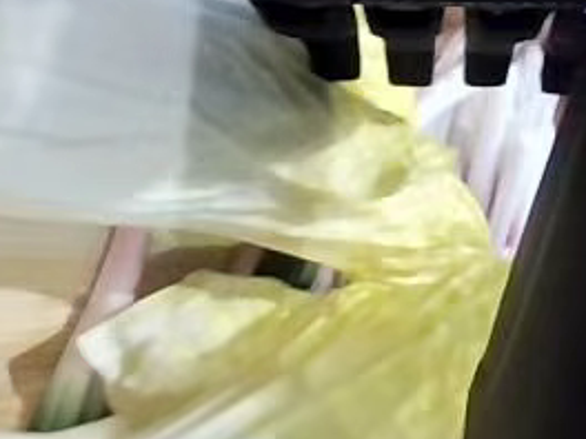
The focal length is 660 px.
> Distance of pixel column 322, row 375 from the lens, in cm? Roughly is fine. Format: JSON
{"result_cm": 18}
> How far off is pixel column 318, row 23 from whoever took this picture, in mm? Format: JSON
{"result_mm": 146}
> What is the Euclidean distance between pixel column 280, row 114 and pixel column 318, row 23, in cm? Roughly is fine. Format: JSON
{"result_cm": 3}
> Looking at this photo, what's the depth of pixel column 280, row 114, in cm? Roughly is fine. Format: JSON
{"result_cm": 17}
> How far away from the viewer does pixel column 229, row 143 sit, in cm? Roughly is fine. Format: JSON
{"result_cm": 17}
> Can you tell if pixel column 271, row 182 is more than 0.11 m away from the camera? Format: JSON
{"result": true}
